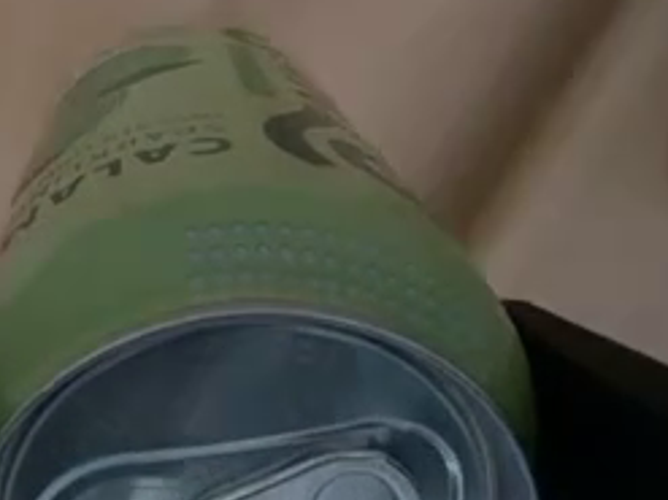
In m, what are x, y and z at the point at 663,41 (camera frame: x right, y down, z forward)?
(0.088, -0.058, 0.260)

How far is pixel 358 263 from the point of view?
85mm

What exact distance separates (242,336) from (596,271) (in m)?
0.211

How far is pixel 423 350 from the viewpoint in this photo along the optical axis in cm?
8.2

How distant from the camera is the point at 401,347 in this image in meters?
0.082

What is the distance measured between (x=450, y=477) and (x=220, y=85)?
59 millimetres

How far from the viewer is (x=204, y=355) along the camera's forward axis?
80mm

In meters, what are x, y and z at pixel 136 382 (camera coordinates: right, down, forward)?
(-0.018, 0.012, 0.079)

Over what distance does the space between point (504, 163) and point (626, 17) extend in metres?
0.061

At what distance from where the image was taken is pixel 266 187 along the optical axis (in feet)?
0.293

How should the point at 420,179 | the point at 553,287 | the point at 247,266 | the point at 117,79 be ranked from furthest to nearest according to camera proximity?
the point at 420,179
the point at 553,287
the point at 117,79
the point at 247,266

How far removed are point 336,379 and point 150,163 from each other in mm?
31

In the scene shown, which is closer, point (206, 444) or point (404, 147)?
point (206, 444)

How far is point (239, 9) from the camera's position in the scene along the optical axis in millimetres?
262

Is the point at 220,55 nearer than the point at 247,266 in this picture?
No

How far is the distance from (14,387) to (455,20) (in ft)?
0.768

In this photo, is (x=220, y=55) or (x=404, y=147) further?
(x=404, y=147)

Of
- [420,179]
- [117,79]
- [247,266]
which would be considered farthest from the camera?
[420,179]

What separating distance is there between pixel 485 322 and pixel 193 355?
0.029 meters

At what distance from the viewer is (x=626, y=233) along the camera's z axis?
0.899 feet

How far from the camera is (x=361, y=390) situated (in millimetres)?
84

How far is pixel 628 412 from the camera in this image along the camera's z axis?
8.6cm

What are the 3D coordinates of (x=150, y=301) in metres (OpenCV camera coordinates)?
(-0.017, 0.005, 0.078)
